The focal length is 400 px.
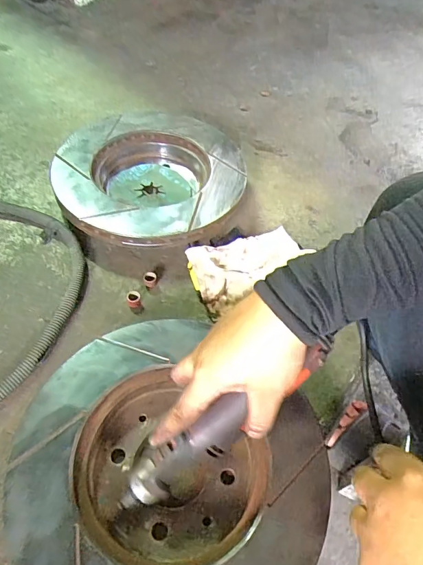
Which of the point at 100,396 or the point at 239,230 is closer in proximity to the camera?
the point at 100,396

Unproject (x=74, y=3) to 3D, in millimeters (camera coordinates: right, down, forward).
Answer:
(-312, -636, 914)

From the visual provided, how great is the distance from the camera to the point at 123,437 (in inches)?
14.61

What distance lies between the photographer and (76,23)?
88.7 centimetres

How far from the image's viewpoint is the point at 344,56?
2.812ft

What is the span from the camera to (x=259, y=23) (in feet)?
3.06

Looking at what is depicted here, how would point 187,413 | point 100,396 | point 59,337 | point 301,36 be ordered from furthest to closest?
1. point 301,36
2. point 59,337
3. point 100,396
4. point 187,413

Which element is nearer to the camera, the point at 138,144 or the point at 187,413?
the point at 187,413

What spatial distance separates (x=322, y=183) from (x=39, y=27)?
706 millimetres

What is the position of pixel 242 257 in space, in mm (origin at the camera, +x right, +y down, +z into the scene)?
(38, -31, 499)

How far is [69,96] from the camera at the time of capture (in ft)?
2.31

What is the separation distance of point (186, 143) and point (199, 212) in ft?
0.51

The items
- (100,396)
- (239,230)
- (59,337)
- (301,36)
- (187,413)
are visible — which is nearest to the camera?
(187,413)

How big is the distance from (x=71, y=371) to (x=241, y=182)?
31.6 cm

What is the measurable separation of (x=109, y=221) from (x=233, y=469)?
0.30 m

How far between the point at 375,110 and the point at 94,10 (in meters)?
0.67

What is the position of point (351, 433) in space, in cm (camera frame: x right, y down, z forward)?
(19.5, 21.1, 56.1)

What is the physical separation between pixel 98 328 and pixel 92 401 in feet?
0.36

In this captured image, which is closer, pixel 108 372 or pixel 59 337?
pixel 108 372

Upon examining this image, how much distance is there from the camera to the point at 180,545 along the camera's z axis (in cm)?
32.3

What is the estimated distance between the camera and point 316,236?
1.797 ft

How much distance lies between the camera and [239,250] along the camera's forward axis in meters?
0.51

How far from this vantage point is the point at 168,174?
58.8 cm
